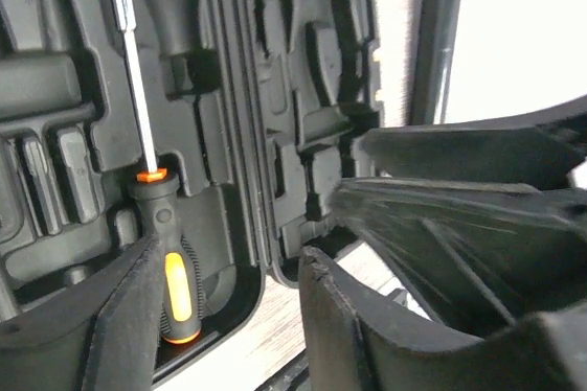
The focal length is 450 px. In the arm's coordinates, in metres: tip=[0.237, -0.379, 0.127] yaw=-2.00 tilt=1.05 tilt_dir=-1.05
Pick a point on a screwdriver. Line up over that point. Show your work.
Screwdriver: pixel (154, 190)
Where the gripper would land: (91, 227)
Error right in the picture ≈ 0.022 m
Error up in the picture ≈ 0.018 m
Picture right, in the arm's axes = (cos(yaw), sin(yaw)) = (cos(-2.00), sin(-2.00)) = (-0.416, -0.909)
Picture up, in the arm's axes = (-sin(yaw), cos(yaw)) = (0.909, -0.416)
Move = error right × picture right + error up × picture up = 0.022 × (-0.416, -0.909) + 0.018 × (0.909, -0.416) = (0.007, -0.027) m
Goal = tip + move = (0.237, -0.379) + (0.007, -0.027) = (0.244, -0.406) m
Distance to move = √(0.007² + (-0.027)²) = 0.028 m
Lined up before the move (within 0.02 m)? 0.028 ≥ 0.02, so no
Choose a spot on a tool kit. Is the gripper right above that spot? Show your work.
Tool kit: pixel (148, 81)
Where the gripper would land: (91, 227)
Error right in the picture ≈ 0.023 m
Error up in the picture ≈ 0.070 m
Picture right, in the arm's axes = (cos(yaw), sin(yaw)) = (cos(-2.00), sin(-2.00)) = (-0.416, -0.909)
Picture up, in the arm's axes = (-sin(yaw), cos(yaw)) = (0.909, -0.416)
Move = error right × picture right + error up × picture up = 0.023 × (-0.416, -0.909) + 0.070 × (0.909, -0.416) = (0.054, -0.050) m
Goal = tip + move = (0.237, -0.379) + (0.054, -0.050) = (0.291, -0.429) m
Distance to move = √(0.054² + (-0.050)²) = 0.074 m
Lined up (within 0.02 m)? 0.074 ≥ 0.02, so no
